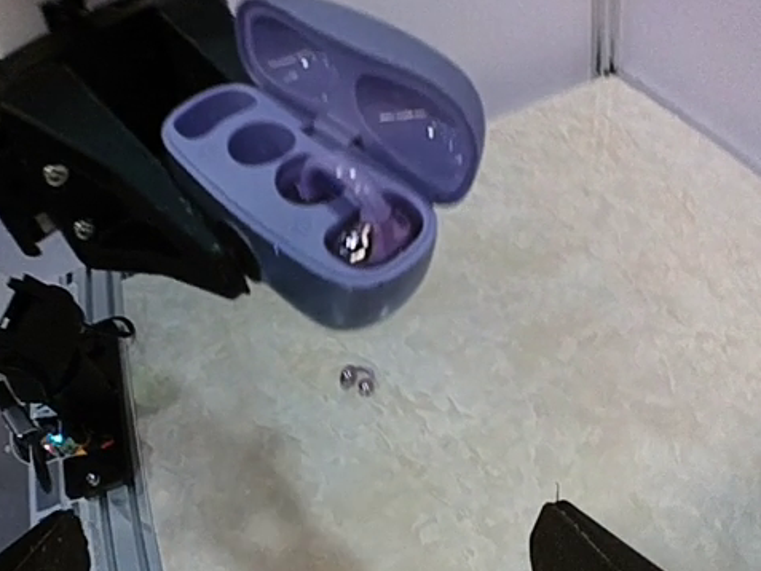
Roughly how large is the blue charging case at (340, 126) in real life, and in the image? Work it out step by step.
True size ≈ 4.9 cm
Edges: (256, 258), (401, 32)
Apparent size = √((401 − 256)² + (258 − 32)²) = 269 px
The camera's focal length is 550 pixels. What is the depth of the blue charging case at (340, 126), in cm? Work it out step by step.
Distance from the camera = focal length × true size ÷ apparent size = 550 × 4.9 ÷ 269 = 10.0 cm
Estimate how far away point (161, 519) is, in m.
0.40
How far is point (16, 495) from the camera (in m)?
0.45
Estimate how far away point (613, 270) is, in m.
0.44
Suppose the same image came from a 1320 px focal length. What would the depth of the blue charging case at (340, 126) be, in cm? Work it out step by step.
Distance from the camera = focal length × true size ÷ apparent size = 1320 × 4.9 ÷ 269 = 24.0 cm
